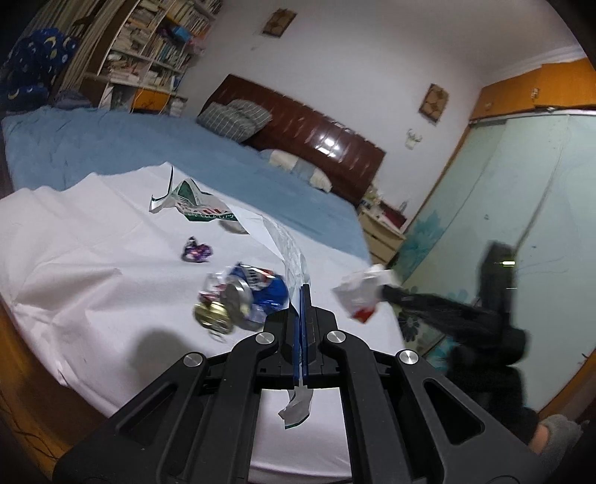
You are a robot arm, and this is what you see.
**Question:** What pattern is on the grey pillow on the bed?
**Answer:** A checked or plaid pattern.

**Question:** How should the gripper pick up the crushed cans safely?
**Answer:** Grip them gently around the body and avoid any sharp bent edges.

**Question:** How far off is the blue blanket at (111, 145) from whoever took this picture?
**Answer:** About 58 centimeters from the camera.

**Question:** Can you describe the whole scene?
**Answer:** This is a bedroom seen from behind a black gripper, with crushed cans and crumpled wrappers lying on a white sheet. A bed with a blue cover stands behind the sheet, near a full bookshelf and a wardrobe with pale green doors. A second dark robotic arm or gripper on the right is holding something white and red.

